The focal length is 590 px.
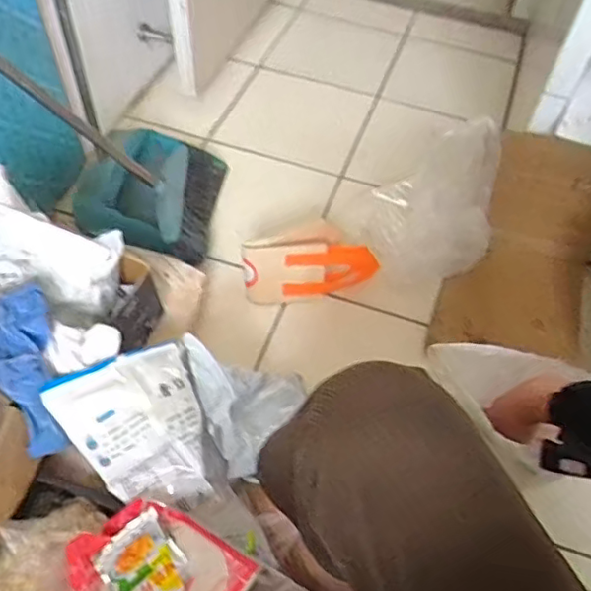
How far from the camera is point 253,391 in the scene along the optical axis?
2.685 feet

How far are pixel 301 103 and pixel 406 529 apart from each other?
120.1cm

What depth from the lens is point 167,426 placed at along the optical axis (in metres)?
0.73

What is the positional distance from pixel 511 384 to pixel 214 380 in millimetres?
353

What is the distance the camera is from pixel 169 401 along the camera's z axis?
75.2 centimetres

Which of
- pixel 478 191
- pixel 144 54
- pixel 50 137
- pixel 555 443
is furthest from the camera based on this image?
pixel 144 54

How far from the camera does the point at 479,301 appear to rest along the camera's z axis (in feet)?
3.48

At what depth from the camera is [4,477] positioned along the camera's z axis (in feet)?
2.25

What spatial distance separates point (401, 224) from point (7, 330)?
60.4 cm

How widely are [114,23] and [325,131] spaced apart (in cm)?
50.6

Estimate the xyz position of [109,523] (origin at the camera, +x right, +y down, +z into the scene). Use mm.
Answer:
(-234, 286, 737)

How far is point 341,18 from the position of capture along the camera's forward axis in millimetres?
1678

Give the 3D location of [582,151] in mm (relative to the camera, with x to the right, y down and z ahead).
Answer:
(453, -227, 927)

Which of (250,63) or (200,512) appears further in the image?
(250,63)

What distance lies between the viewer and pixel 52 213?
1100 mm

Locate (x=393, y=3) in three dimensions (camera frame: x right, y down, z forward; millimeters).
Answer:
(263, -784, 1595)

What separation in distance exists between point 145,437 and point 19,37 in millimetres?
653

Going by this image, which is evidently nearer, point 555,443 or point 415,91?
point 555,443

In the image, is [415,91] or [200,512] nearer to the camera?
[200,512]

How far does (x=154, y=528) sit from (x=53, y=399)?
0.20 m

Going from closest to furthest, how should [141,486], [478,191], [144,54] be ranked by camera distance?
[141,486], [478,191], [144,54]

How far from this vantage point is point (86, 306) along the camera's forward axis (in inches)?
32.68

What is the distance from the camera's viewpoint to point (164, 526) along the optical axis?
0.71 metres
